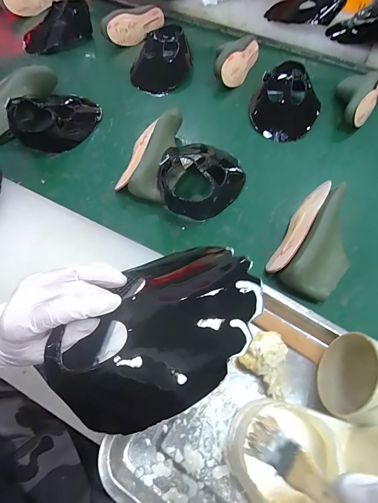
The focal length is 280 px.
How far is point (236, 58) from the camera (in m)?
0.713
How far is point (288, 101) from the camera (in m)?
0.619
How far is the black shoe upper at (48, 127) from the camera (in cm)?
63.7
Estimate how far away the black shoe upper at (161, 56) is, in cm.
73.9
